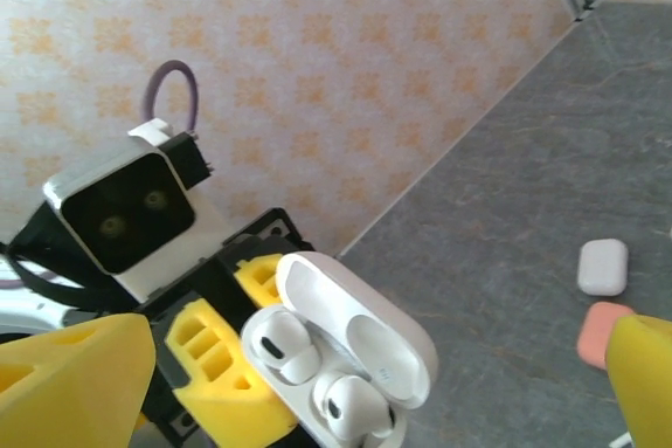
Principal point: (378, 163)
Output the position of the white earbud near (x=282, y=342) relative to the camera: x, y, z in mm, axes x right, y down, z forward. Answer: -28, 52, 134
